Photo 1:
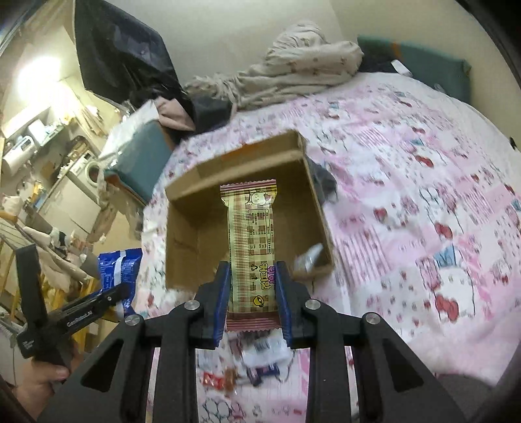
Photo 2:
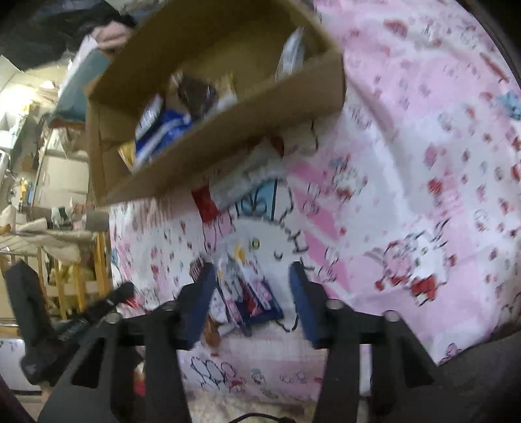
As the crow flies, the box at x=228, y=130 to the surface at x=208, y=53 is 174 mm.
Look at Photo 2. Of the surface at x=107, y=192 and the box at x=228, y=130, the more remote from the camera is the surface at x=107, y=192.
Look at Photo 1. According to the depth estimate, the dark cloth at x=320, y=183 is 412 mm from the camera.
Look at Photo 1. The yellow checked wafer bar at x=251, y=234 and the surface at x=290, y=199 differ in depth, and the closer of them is the yellow checked wafer bar at x=251, y=234.
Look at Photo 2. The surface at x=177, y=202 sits 245 mm from the camera.
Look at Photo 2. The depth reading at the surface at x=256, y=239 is 184 mm.
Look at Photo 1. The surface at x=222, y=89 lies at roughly 1102 mm from the camera.
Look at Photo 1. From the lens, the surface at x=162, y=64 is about 846 mm away.
